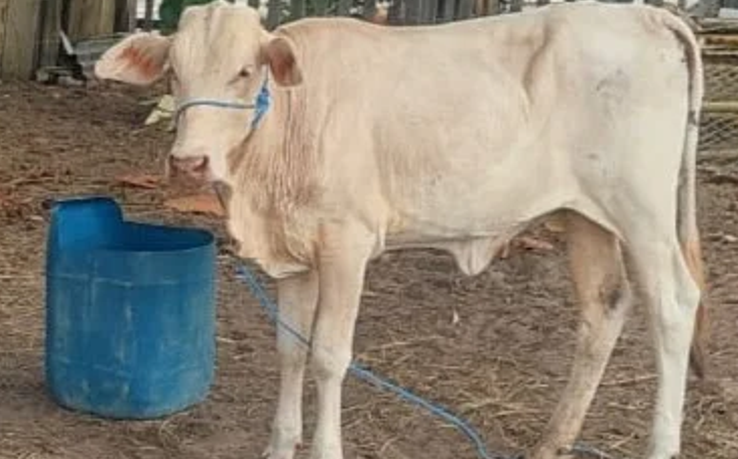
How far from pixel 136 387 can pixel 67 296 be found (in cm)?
33

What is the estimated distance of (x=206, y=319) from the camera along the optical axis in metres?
5.05

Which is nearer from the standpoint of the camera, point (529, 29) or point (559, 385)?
point (529, 29)

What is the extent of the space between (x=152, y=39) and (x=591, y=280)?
1.41 metres

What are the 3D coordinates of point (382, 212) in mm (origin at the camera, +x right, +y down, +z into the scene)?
(35, -45, 4451)

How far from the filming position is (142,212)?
7.81m

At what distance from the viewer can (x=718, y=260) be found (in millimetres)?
7157

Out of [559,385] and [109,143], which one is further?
[109,143]

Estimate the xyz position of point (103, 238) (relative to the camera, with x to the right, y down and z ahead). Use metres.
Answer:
(-0.82, 0.03, 5.28)

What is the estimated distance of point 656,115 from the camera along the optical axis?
14.9 ft

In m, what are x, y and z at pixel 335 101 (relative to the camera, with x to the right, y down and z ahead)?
(-0.09, -0.33, 4.42)

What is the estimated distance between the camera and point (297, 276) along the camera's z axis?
15.1 feet

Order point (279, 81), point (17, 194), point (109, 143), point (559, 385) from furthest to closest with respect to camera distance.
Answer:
point (109, 143) → point (17, 194) → point (559, 385) → point (279, 81)

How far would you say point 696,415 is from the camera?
527 cm

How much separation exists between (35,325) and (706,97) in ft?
15.4

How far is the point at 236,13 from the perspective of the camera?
418 cm

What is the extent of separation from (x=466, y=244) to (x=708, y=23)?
20.6 ft

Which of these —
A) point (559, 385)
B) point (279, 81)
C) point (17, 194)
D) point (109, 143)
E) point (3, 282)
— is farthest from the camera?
point (109, 143)

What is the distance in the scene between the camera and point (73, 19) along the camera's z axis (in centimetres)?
1231

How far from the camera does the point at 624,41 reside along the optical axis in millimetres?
4552

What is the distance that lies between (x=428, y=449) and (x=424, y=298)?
1.68m

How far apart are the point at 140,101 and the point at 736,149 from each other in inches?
157

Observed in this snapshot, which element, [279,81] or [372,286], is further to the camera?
[372,286]
